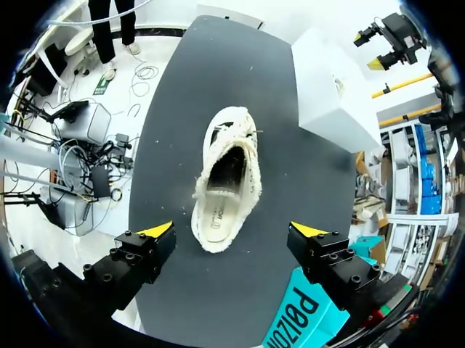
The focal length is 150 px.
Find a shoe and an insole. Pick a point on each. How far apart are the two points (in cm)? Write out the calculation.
Shoe: at (228, 186), depth ≈ 21.9 cm
Insole: at (220, 213), depth ≈ 26.6 cm
Offset across the image ≈ 5.5 cm
Depth offset = 26.6 − 21.9 = 4.7 cm
Straight-line distance = √(offset across the image² + depth offset²) = √(5.5² + 4.7²) = 7.2 cm
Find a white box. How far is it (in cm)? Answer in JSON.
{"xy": [336, 110], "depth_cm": 25.1}
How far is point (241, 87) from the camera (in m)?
0.326
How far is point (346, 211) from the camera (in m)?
0.422
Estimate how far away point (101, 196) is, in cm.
69.2
